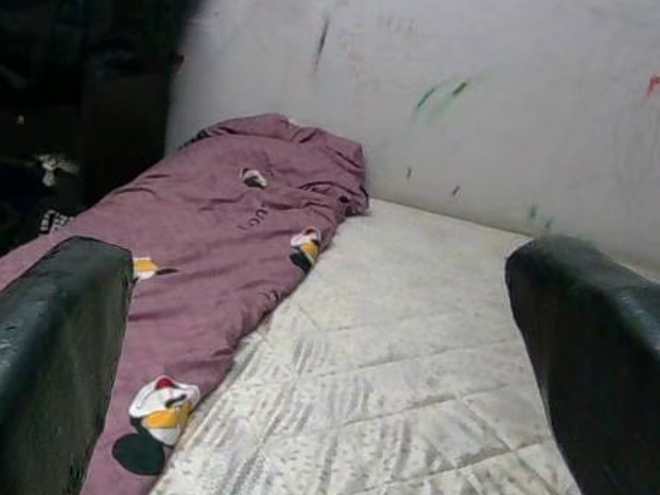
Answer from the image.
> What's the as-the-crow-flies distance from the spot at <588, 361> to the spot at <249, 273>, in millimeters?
Around 858 millimeters.
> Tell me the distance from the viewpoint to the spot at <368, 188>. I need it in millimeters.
Maybe 1452 millimeters.
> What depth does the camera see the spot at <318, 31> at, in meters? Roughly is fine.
About 1.35 meters.
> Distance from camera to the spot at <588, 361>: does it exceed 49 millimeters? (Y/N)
Y
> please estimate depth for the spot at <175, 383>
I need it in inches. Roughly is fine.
The depth is 26 inches.
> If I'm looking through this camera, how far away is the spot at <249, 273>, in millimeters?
Roughly 925 millimeters from the viewpoint.
